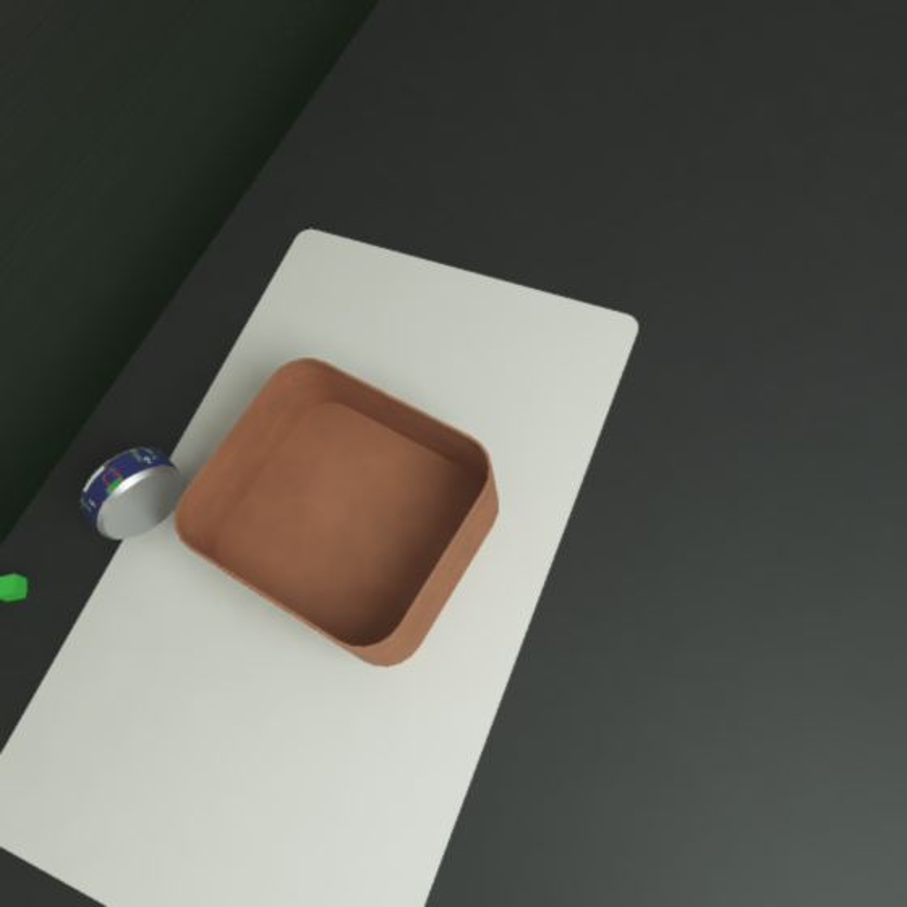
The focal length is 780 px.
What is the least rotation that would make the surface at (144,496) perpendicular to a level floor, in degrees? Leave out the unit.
0

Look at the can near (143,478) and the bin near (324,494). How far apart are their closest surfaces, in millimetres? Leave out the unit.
42

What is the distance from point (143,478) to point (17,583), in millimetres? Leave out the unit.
172

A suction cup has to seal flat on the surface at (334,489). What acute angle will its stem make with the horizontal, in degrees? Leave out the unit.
90

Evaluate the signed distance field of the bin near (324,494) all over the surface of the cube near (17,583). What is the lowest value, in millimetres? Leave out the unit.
183

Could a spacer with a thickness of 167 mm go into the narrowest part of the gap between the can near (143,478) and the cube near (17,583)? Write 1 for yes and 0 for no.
0

